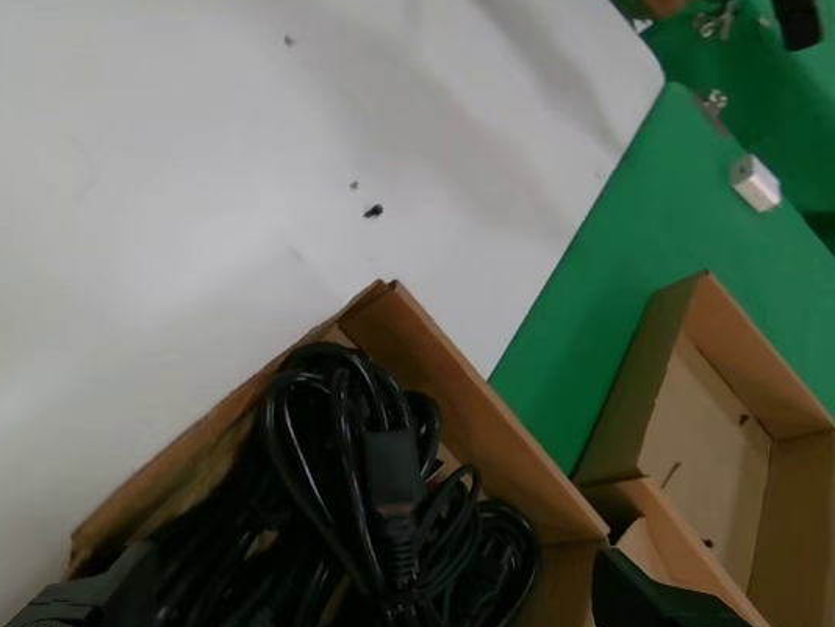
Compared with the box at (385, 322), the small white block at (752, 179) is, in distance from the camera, farther.
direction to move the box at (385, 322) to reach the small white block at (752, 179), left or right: right
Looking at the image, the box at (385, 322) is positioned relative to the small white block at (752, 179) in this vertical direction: down.
